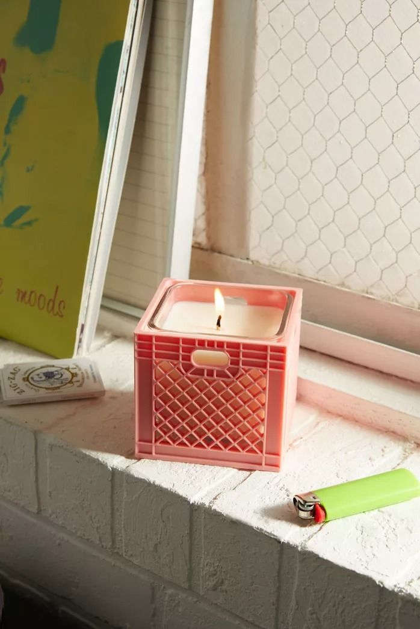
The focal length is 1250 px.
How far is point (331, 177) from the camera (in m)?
0.884
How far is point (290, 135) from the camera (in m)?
0.893
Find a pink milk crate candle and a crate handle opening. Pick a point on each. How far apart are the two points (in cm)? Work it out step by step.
Pink milk crate candle: pixel (217, 373), depth ≈ 76.9 cm
Crate handle opening: pixel (209, 358), depth ≈ 77.5 cm
Difference in the image plane ≈ 1.0 cm
Depth difference = 77.5 - 76.9 = 0.6 cm
Total distance = √(difference in the image plane² + depth difference²) = √(1.0² + 0.6²) = 1.2 cm
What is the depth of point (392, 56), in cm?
82.2
